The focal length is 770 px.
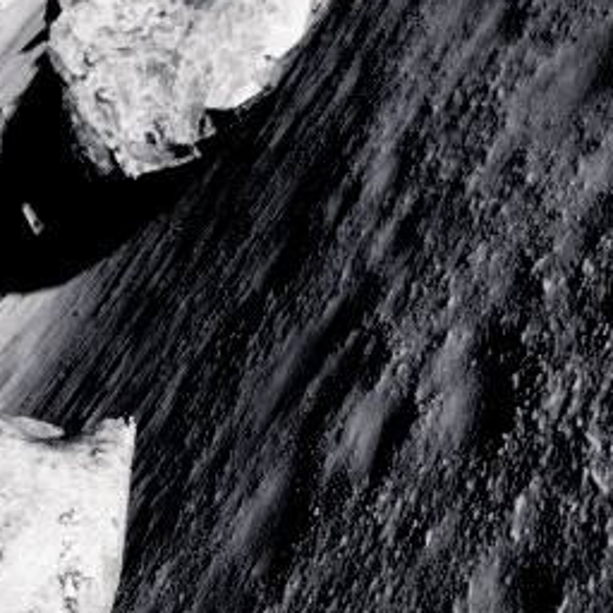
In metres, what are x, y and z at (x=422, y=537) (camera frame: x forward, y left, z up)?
(5.09, -0.74, -1.35)

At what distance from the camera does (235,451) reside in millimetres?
8087

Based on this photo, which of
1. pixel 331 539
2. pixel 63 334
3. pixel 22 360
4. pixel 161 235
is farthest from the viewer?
pixel 22 360

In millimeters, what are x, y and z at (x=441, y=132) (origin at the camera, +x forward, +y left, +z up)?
(8280, -1508, 1935)

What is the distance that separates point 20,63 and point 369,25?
42276 millimetres

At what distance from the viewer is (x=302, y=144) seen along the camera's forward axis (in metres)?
12.6

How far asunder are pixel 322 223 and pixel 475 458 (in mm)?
5160

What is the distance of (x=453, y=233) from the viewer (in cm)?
680

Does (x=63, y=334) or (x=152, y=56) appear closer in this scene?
(x=152, y=56)

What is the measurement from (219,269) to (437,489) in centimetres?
777

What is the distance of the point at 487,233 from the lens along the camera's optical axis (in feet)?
20.8

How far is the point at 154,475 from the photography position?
955 cm

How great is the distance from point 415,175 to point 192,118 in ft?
28.1

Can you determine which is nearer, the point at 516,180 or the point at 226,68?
the point at 516,180

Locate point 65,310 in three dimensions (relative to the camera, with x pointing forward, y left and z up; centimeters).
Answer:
(2345, 672, 15)

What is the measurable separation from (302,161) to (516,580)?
28.5 feet

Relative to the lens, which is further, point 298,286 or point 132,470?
point 132,470

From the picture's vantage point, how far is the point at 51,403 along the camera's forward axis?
17.4 m

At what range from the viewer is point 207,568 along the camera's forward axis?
7.23 metres

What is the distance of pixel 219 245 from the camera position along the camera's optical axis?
13.3 metres

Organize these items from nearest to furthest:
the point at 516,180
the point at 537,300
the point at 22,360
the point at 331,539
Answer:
1. the point at 537,300
2. the point at 331,539
3. the point at 516,180
4. the point at 22,360

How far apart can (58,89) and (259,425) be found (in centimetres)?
1249

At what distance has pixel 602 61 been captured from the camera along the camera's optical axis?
20.5 ft
